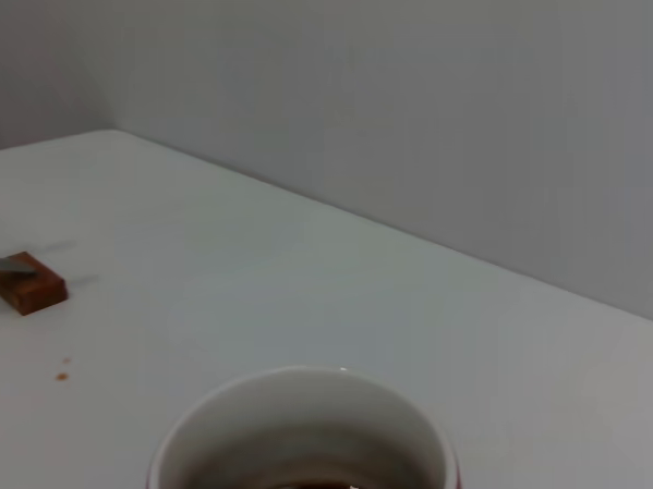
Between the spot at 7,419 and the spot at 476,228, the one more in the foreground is the spot at 7,419.
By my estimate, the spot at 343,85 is 50 cm from the camera.
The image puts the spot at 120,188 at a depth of 60 cm.
